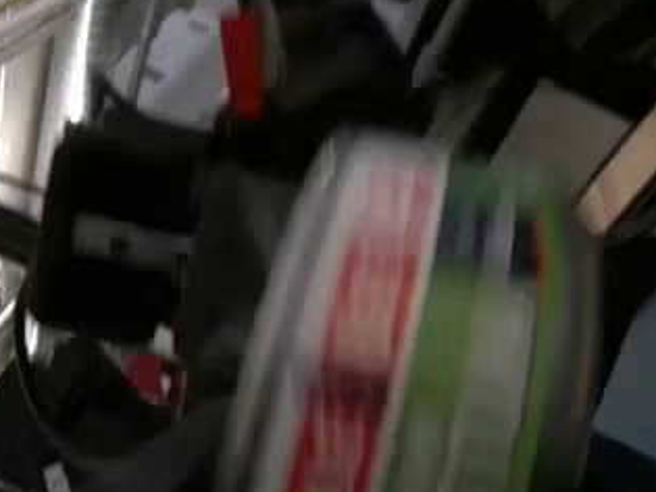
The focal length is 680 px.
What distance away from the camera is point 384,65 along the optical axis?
0.948 feet

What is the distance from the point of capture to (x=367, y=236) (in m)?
0.08

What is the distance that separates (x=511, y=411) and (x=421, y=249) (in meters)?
0.02

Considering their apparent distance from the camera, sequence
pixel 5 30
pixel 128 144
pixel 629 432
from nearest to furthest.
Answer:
pixel 128 144
pixel 629 432
pixel 5 30

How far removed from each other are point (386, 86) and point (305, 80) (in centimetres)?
3.5

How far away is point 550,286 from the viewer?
0.08m

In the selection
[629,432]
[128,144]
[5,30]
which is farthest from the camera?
[5,30]

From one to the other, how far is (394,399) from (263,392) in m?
0.01

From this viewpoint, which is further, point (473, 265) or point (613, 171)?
point (613, 171)

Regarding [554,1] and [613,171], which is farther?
[613,171]

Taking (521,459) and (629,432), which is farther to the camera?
(629,432)

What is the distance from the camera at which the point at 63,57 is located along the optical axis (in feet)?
14.24

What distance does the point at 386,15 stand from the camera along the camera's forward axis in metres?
0.30

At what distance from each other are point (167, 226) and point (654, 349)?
0.35m

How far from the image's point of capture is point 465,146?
1050 mm

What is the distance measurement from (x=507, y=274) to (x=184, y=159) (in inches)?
5.62

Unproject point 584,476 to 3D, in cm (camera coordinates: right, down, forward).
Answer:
(3.1, 2.8, 8.1)

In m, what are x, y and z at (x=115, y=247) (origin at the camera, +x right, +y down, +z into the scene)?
(-0.064, 0.001, 0.203)

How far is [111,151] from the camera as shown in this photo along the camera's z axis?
0.20 meters

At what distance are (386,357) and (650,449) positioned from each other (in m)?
0.38

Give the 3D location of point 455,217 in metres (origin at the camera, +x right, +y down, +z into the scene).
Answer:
(0.016, -0.003, 0.087)

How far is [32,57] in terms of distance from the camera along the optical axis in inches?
172.68

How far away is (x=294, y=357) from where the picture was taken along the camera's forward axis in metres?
0.08
